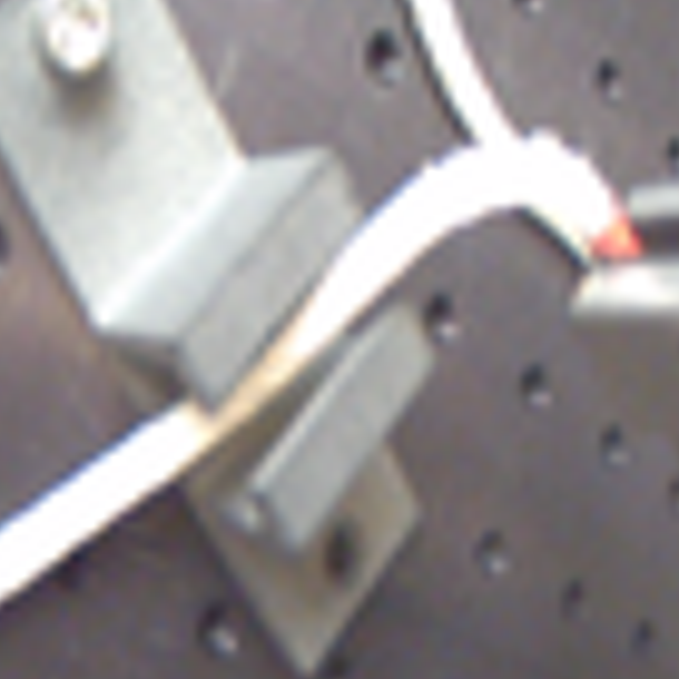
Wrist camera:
The spot at (152, 24) is how far from the camera? I need it in inches. Return JSON. -> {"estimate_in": 5.5}
What is the depth value of the spot at (398, 378)? I need it in inches. Return JSON. -> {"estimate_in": 5.3}
Which one is more distant from the lens: the spot at (398, 467) or the spot at (674, 44)? Return JSON. -> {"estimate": "spot at (674, 44)"}
does the spot at (546, 398) exceed 3.1 inches in distance from the camera
Return JSON. -> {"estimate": true}
How far back from the lens is the spot at (113, 34)? I need it in inches. Return JSON. -> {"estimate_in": 5.4}
Report the depth value at the spot at (191, 123). I need it in inches. Return JSON. -> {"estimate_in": 5.7}
How far are the spot at (398, 378) and the spot at (191, 123) from each other? I need it in inches. Return JSON. -> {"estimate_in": 1.6}
